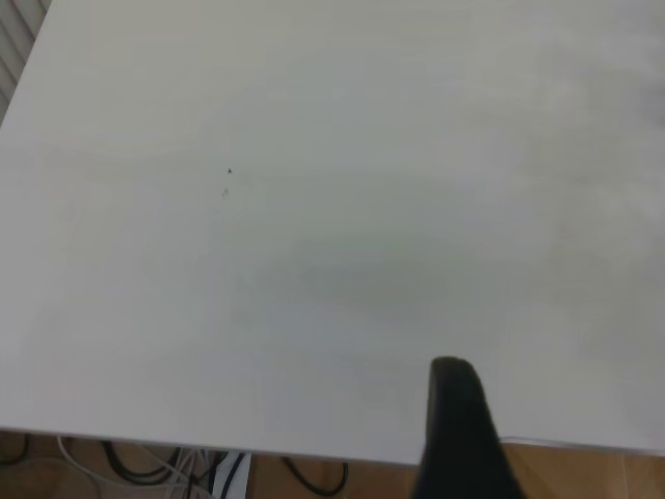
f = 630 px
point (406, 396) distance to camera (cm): 48
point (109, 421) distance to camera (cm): 49
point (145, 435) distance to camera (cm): 48
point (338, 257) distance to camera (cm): 54
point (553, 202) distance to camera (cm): 55
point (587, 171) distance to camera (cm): 56
